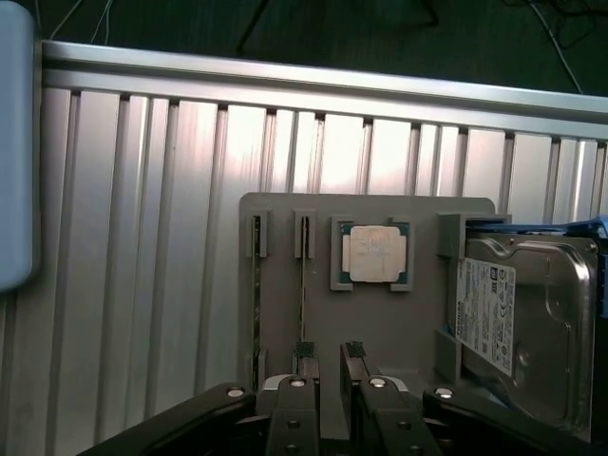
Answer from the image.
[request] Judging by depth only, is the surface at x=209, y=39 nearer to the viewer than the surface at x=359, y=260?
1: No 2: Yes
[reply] 1
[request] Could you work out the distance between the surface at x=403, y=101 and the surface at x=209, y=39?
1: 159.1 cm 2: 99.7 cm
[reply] 2
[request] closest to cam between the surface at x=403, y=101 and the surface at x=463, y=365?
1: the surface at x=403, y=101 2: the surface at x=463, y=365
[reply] 2
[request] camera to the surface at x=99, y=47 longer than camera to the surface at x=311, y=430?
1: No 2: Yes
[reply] 2
